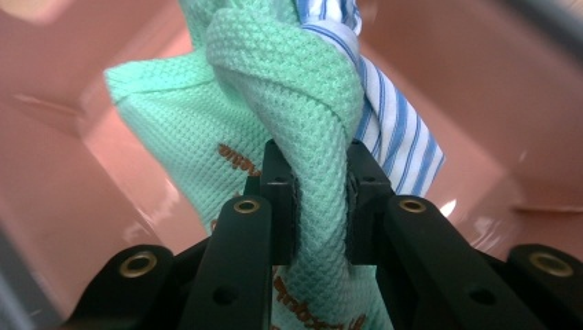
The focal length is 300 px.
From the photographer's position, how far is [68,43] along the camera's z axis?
0.180m

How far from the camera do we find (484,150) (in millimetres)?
186

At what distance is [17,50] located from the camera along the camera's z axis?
0.538ft

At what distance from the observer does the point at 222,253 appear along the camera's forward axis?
6.0cm

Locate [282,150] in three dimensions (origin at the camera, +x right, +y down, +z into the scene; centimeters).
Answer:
(-0.3, -0.4, 9.0)

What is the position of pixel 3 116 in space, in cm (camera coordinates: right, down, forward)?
(-16.0, -2.7, 16.5)

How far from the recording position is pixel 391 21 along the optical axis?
19.0 cm

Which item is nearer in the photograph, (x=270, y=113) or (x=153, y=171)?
(x=270, y=113)

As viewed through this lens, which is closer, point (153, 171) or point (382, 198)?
point (382, 198)

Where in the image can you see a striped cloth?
(392, 129)

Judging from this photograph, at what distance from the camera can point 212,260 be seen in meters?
0.059

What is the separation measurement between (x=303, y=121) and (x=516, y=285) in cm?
6.2

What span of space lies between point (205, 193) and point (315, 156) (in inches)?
2.46

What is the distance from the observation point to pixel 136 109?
0.417ft

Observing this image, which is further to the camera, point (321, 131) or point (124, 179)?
point (124, 179)

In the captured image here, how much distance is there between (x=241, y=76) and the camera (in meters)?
0.089

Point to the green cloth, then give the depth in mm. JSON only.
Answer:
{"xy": [289, 103], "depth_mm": 85}

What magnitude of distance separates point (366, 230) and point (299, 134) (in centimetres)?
3.3

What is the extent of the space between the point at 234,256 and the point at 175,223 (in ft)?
0.493
